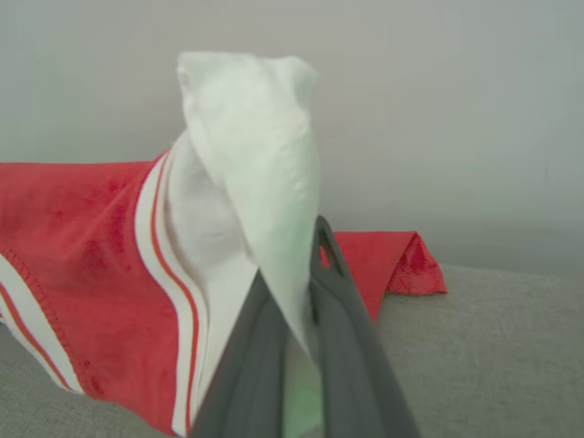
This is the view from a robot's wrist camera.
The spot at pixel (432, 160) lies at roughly three hundred forty-five millimetres from the camera.
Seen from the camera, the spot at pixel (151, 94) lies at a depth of three hundred forty-eight millimetres.
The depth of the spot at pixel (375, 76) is two hundred ninety-four millimetres.
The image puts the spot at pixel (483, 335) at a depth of two hundred twenty-six millimetres.
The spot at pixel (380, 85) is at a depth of two hundred ninety-eight millimetres.
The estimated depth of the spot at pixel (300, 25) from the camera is two hundred seventy-four millimetres.
